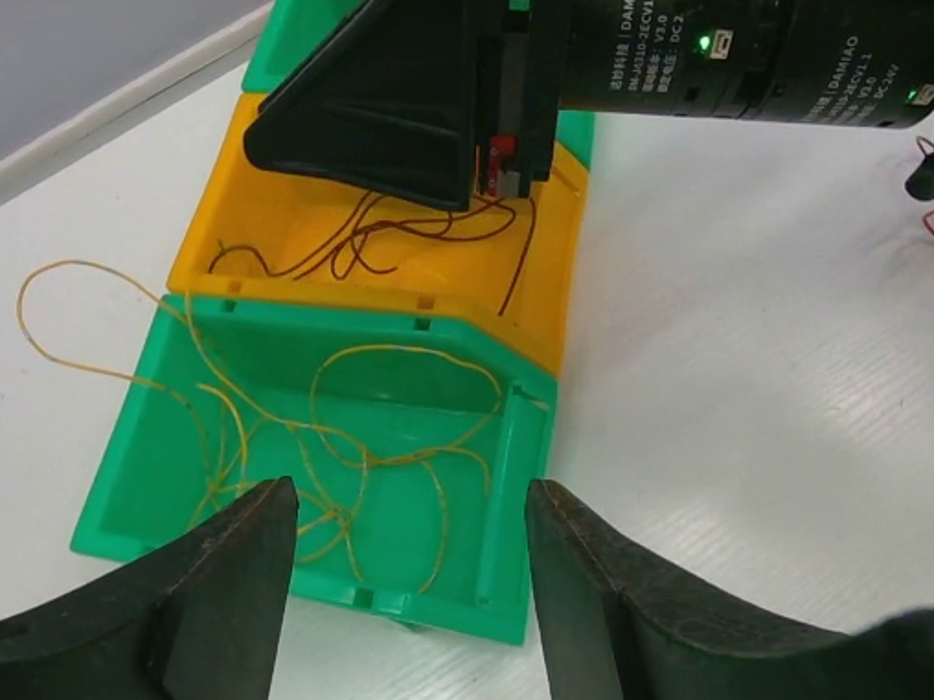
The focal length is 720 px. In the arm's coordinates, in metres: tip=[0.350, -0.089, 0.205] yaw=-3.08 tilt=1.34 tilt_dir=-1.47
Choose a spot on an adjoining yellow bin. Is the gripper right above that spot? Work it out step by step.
Adjoining yellow bin: at (261, 219)
Where the gripper would land: (487, 615)
Offset right in the picture ≈ -0.112 m
Offset up in the picture ≈ 0.208 m
Picture right, in the arm's axes = (cos(yaw), sin(yaw)) = (cos(-3.08), sin(-3.08)) = (-0.998, -0.062)
Picture up, in the arm's axes = (-sin(yaw), cos(yaw)) = (0.062, -0.998)
Move = offset right * picture right + offset up * picture up = -0.112 * (-0.998, -0.062) + 0.208 * (0.062, -0.998) = (0.125, -0.201) m
Target = tip + move = (0.350, -0.089) + (0.125, -0.201) = (0.475, -0.290) m
Length of the move = sqrt(0.125^2 + (-0.201)^2) = 0.237 m
Lined up (within 0.02 m)? 0.237 >= 0.02, so no
